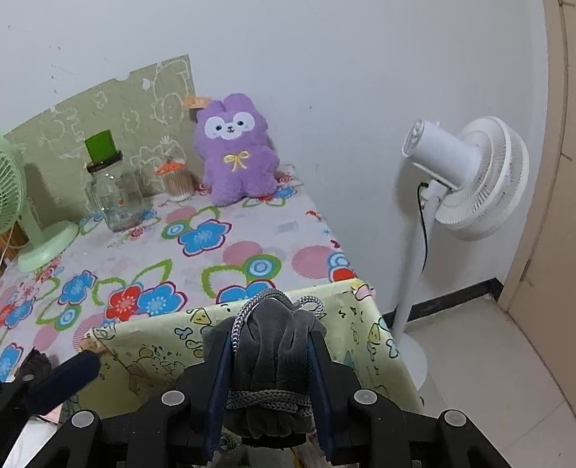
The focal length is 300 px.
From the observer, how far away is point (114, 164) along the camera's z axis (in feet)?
1.48

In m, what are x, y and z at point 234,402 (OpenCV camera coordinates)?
(-0.020, 0.066, 0.103)

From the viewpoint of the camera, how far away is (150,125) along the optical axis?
555 millimetres

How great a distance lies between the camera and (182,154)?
1.978 ft

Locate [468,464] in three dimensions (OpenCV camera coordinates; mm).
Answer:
(45, 53, 46)

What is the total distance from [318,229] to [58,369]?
35.7 centimetres

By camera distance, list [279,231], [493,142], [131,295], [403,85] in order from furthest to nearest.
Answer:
[403,85] > [493,142] > [279,231] > [131,295]

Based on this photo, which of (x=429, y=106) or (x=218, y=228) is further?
(x=429, y=106)

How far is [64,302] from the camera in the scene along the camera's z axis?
35.0cm

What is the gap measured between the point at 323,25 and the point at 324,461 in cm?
68.1

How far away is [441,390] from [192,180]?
3.363ft

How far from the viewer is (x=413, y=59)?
0.58 meters

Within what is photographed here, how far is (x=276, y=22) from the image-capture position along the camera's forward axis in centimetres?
49.8

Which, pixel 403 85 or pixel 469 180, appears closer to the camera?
pixel 469 180

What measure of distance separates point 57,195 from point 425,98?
923 millimetres

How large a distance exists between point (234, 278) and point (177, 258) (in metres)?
0.11

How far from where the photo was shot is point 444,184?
0.58 metres

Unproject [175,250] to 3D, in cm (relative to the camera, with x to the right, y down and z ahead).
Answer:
(-16.5, 2.3, 42.1)

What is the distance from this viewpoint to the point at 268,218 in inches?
18.14

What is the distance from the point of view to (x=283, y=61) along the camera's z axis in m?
0.55

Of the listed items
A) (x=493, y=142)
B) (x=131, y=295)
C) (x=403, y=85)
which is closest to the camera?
(x=131, y=295)

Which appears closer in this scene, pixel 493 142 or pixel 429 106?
pixel 493 142

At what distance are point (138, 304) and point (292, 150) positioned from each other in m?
0.46
